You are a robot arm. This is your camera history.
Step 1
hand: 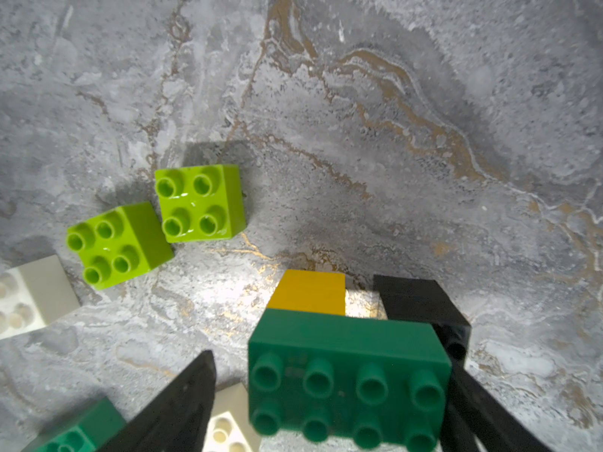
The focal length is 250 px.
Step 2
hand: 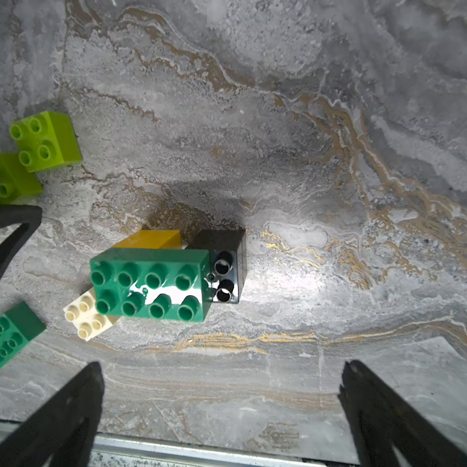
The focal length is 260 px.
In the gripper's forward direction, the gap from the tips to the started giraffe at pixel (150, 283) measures 4.5 cm.
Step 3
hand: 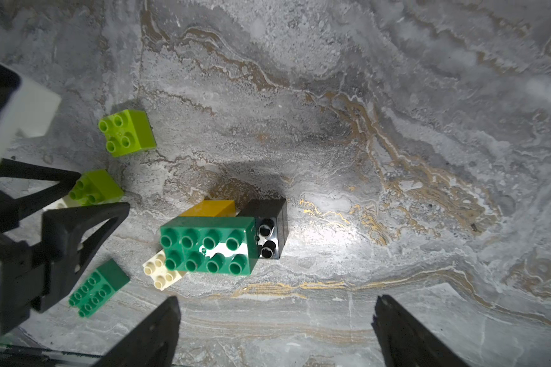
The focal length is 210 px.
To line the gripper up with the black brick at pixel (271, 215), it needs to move 0.8 cm to the left.
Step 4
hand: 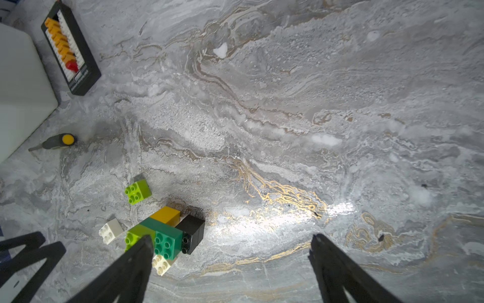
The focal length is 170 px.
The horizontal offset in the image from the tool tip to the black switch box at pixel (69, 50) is 30.5 cm to the left.
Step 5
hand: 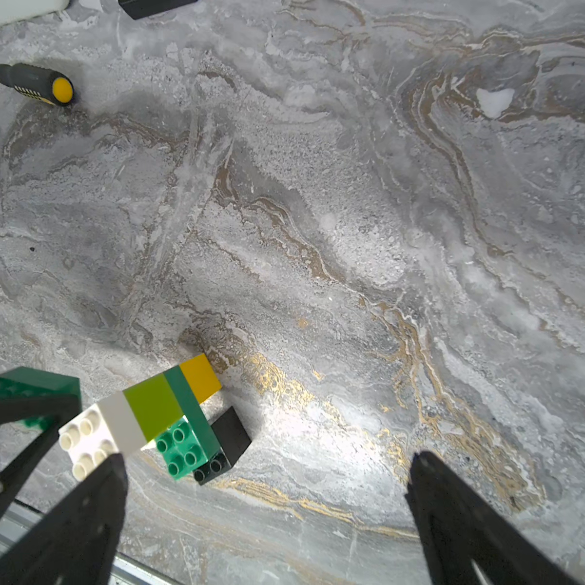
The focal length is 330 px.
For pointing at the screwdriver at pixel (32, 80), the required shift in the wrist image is up.
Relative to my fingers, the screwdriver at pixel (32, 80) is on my left.
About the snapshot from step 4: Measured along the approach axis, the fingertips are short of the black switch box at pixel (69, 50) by 28.6 cm.
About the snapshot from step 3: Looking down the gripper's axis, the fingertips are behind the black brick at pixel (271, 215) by 6.7 cm.
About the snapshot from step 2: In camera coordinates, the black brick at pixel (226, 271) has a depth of 14.6 cm.
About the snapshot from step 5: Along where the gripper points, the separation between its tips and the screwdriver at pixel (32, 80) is 27.3 cm.
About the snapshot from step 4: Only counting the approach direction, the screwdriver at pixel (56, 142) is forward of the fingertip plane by 23.9 cm.
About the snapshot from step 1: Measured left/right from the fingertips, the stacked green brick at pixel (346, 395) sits 0.6 cm to the right.
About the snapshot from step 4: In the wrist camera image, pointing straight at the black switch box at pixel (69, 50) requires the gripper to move up.
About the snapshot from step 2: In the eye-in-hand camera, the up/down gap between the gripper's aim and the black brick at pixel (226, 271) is 0.2 cm up.
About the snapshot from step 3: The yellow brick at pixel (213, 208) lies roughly 10.4 cm from the fingertips.
